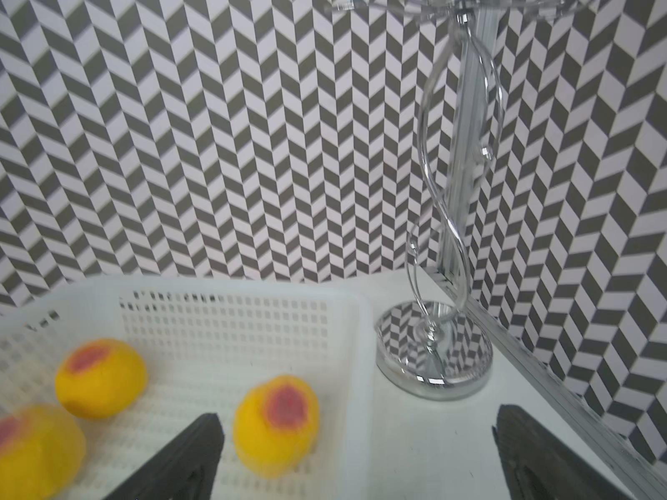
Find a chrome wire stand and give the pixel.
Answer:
(433, 359)

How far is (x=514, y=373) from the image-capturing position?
33.8 centimetres

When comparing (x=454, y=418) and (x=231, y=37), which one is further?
(x=231, y=37)

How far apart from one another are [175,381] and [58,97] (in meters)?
0.348

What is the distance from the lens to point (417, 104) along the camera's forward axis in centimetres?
42.4

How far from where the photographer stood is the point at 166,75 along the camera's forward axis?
35.0 cm

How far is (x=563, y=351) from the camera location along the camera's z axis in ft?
1.074

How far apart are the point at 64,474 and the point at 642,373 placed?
49.5cm

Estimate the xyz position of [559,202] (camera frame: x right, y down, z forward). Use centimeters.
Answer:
(25.3, -5.0, 31.7)

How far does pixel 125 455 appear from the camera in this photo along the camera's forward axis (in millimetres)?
242

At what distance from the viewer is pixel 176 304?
31.3 cm

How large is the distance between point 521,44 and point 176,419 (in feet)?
1.796

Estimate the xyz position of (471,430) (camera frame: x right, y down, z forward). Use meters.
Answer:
(0.136, 0.166, 0.272)

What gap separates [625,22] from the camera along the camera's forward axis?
0.807 ft

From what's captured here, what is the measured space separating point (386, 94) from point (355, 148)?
8.1 centimetres

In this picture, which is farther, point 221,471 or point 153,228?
point 153,228

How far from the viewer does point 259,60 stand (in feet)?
1.189

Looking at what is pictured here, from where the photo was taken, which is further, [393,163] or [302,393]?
[393,163]
